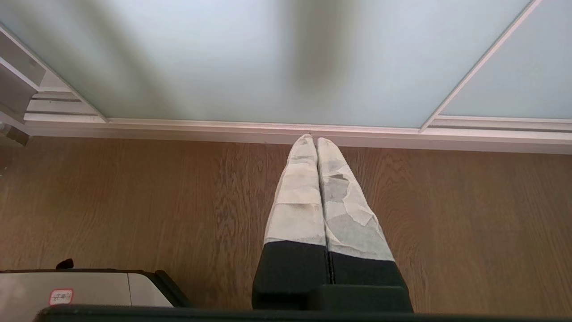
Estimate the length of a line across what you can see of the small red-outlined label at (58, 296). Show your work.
Real span ≈ 3.5 cm
Edges: (49, 297), (72, 296)
Span in pixels = √((72 - 49)² + (297 - 296)²) = 23 px
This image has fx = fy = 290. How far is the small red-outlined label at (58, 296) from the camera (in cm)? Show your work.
Distance = focal length · real span / span in pixels = 290 · 3.5 / 23 = 44.1 cm
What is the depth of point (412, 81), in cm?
57.9
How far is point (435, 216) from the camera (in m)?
0.77
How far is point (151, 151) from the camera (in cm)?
80.4
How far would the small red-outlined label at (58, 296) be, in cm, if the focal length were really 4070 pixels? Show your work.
Distance = focal length · real span / span in pixels = 4070 · 3.5 / 23 = 619.3 cm
